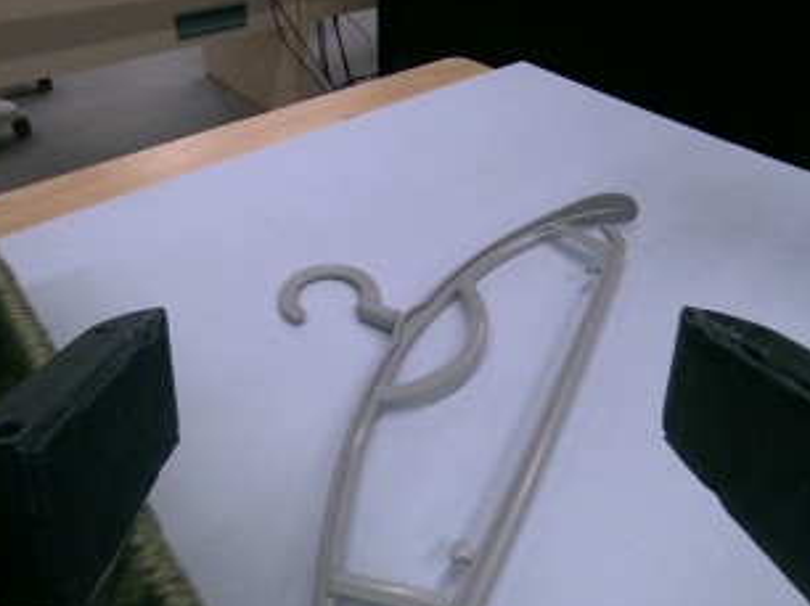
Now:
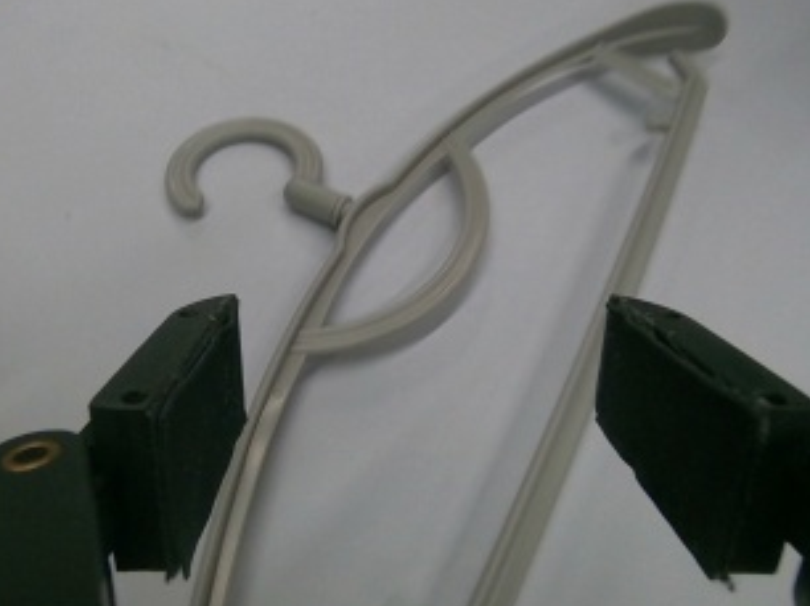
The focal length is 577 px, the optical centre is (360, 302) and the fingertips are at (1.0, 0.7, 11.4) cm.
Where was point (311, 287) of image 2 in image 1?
[378, 362]
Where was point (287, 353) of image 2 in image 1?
[367, 400]
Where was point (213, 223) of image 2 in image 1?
[310, 328]
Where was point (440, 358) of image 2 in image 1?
[461, 407]
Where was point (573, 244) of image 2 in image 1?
[541, 341]
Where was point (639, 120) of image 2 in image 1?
[583, 266]
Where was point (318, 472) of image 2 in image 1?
[389, 470]
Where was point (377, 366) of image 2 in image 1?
[420, 412]
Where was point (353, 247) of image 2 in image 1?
[403, 340]
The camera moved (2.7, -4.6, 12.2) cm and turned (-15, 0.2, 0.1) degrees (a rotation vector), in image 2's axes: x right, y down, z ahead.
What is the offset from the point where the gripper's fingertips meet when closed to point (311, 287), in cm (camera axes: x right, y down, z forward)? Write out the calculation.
Match in image 1: (378, 362)
Lens distortion: small
With the camera's turn undone = (378, 362) rotated by (15, -0.2, -0.1) degrees = (376, 210)
Disparity in y = 210 - 287 = -77 px
Pixels from centre = 210 - 302 = -92 px
Depth = (focal length · move down - pixels from centre · move ahead) / disparity = (577 · (-4.6) - (-92) · 12.2) / (-77) = (-2654.2 - (-1122.4)) / (-77) = -1531.8 / (-77) = 19.9 cm
Right of the camera = (x - centre x) · depth / focal length = (311 - 360) · 19.9 / 577 = -1.7 cm
Down from the camera = (y - centre y) · depth / focal length = (287 - 302) · 19.9 / 577 = -0.5 cm
From the fingertips = (right, down, depth) - fingertips = (-1.7, -0.5, 19.9) - (1.0, 0.7, 11.4) = (-2.7, -1.2, 8.5) cm
Between the fingers? no
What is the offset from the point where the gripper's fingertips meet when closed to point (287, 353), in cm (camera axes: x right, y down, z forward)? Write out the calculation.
Match in image 1: (367, 400)
Lens distortion: small
With the camera's turn undone = (367, 400) rotated by (15, -0.2, -0.1) degrees = (365, 248)
Disparity in y = 248 - 353 = -105 px
Pixels from centre = 248 - 302 = -54 px
Depth = (focal length · move down - pixels from centre · move ahead) / disparity = (577 · (-4.6) - (-54) · 12.2) / (-105) = (-2654.2 - (-658.8)) / (-105) = -1995.4 / (-105) = 19.0 cm
Right of the camera = (x - centre x) · depth / focal length = (287 - 360) · 19.0 / 577 = -2.4 cm
Down from the camera = (y - centre y) · depth / focal length = (353 - 302) · 19.0 / 577 = 1.7 cm
From the fingertips = (right, down, depth) - fingertips = (-2.4, 1.7, 19.0) - (1.0, 0.7, 11.4) = (-3.4, 1.0, 7.6) cm
Between the fingers? no
